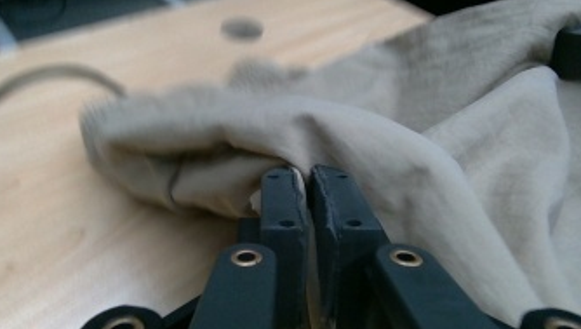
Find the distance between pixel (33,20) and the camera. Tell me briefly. Pixel (33,20) appears at a camera distance of 61.2 inches.
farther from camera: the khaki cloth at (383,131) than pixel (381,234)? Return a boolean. true
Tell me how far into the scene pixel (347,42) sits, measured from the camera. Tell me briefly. Along the camera's viewing axis, pixel (347,42) is 18.2 inches out.
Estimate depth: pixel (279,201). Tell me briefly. The distance from the camera to pixel (279,201) is 3.6 inches.
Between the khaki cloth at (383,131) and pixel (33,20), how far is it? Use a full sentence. A string stretched from pixel (33,20) to the khaki cloth at (383,131) would measure 75.7 inches.
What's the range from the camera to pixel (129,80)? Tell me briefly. Judging by eye, pixel (129,80) is 13.7 inches from the camera.
